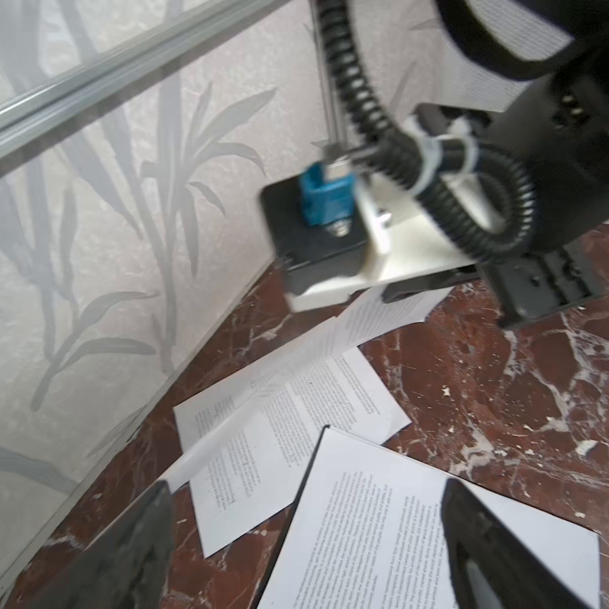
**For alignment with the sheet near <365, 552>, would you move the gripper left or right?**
right

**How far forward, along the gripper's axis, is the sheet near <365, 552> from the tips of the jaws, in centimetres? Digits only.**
16.0

